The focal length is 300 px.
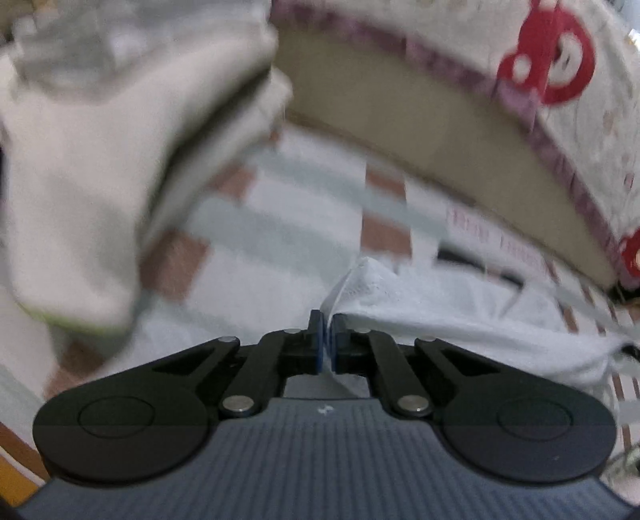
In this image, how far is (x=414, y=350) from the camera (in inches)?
3.69

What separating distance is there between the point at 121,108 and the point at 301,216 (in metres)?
0.221

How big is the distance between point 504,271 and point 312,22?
0.490m

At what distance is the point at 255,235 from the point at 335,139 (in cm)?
28.0

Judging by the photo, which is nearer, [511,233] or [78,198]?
[78,198]

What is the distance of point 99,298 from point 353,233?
0.868 feet

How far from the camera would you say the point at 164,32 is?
0.425ft

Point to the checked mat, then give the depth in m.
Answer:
(280, 224), 0.298 m

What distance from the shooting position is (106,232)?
0.349 ft

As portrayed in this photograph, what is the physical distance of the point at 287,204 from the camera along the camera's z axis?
1.057ft

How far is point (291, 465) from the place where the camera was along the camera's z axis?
42 millimetres

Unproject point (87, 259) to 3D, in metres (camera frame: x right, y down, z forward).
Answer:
(-0.101, 0.005, 0.099)

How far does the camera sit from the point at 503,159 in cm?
45.6

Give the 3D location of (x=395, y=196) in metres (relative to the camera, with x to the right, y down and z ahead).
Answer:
(0.106, -0.075, 0.421)

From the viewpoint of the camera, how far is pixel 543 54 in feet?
1.003

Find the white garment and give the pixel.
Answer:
(420,304)

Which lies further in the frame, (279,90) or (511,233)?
(511,233)

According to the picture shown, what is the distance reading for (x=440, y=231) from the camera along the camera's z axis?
40.4cm

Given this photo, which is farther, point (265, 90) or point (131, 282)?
point (265, 90)
